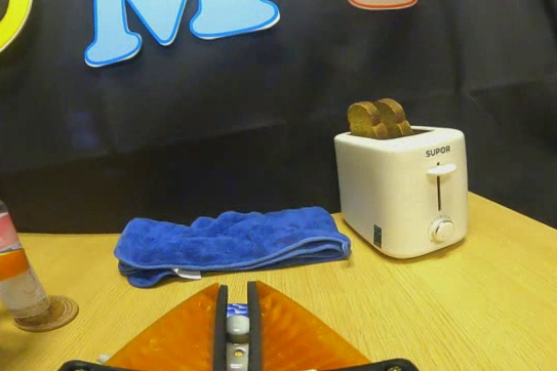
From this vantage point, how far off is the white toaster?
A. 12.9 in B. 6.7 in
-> A
